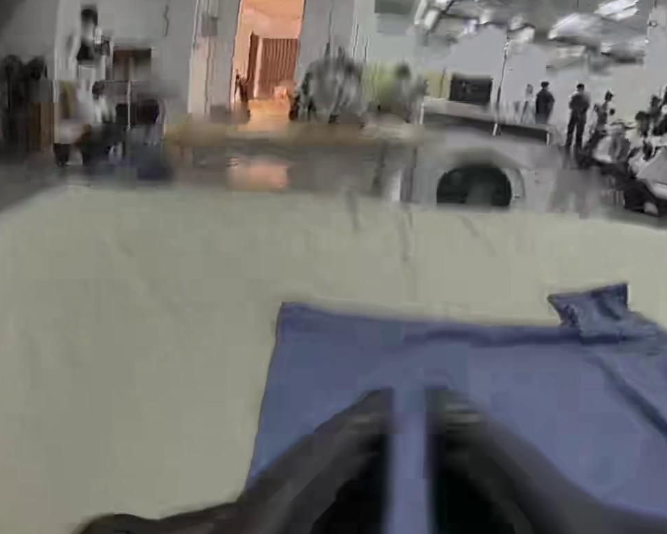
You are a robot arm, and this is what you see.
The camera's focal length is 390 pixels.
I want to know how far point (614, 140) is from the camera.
Approximately 538.4 cm
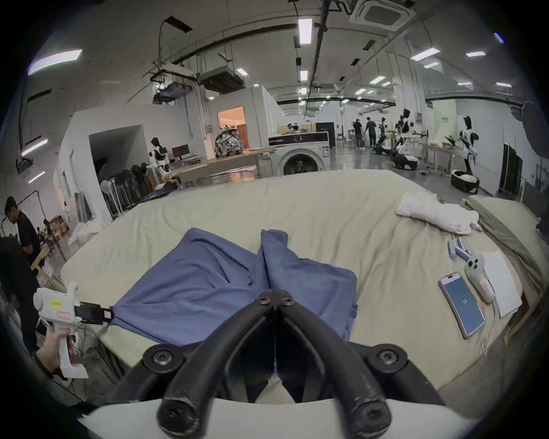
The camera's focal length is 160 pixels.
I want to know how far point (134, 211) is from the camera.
Approximately 89.5 cm
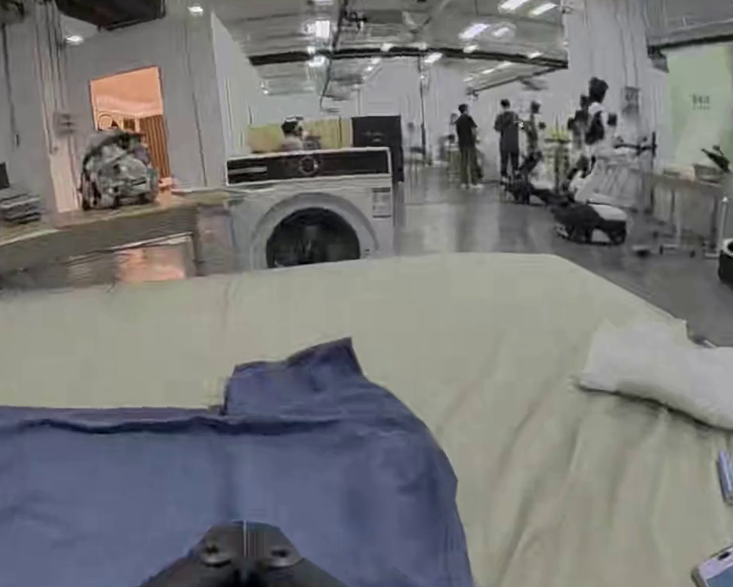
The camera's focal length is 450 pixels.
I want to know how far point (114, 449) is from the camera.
Approximately 41.0 cm
